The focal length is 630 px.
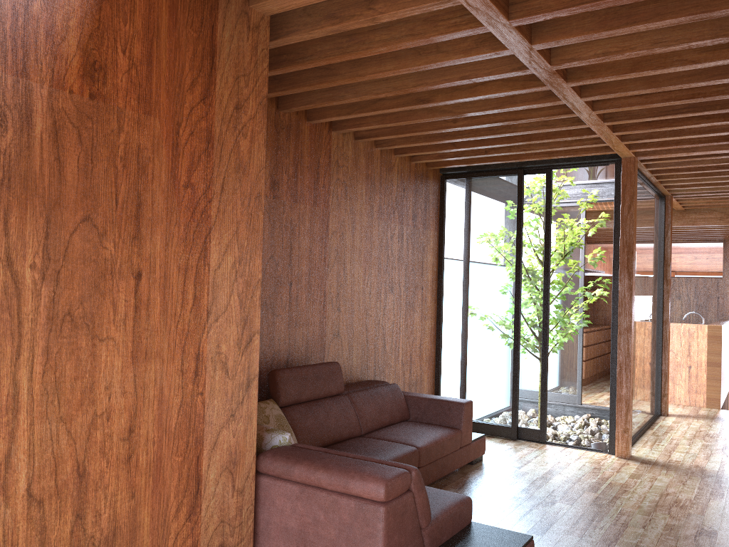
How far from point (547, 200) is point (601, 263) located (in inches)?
216

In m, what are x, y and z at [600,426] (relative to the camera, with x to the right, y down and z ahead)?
(2.35, 1.55, 6.58)

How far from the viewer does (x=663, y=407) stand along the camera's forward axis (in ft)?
21.6

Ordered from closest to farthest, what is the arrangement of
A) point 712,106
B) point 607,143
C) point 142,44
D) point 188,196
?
point 142,44 < point 188,196 < point 712,106 < point 607,143

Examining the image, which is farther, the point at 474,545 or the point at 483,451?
the point at 483,451

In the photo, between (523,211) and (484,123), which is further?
(523,211)

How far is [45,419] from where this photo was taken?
68.9 inches

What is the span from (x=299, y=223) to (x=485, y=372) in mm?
2333

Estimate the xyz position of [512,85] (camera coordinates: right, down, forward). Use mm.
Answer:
(725, -1014, 3334)

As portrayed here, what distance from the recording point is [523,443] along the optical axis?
5.18 metres

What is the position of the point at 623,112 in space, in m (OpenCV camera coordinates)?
(1.51, -1.00, 3.83)

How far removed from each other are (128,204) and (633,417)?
15.6ft

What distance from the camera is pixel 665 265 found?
6.60m

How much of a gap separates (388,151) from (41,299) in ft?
11.5

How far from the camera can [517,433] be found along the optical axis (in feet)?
17.3

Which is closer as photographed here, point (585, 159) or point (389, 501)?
point (389, 501)

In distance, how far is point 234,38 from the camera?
2.34 metres

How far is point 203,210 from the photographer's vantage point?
2230 mm

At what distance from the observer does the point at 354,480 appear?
2283mm

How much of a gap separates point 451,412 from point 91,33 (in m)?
3.28

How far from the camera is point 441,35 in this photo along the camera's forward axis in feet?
8.64

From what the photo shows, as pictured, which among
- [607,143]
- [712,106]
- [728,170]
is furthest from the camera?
[728,170]

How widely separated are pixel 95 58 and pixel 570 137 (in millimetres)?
3243
